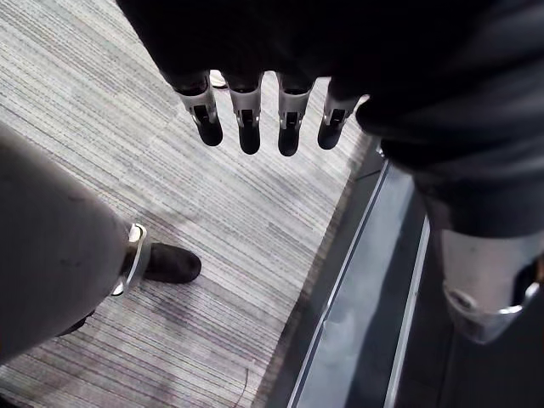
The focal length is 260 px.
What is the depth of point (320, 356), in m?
0.444
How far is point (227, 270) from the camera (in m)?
0.540
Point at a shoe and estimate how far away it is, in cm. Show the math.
Position in the image: (172, 263)
Endpoints: (170, 282), (177, 247)
Size in the image = √((177 - 170)² + (282 - 247)²) = 36 px
Physical size ≈ 6.2 cm
Distance = focal length × physical size / size in the image = 260 × 6.2 / 36 = 44.8 cm
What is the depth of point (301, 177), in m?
0.663
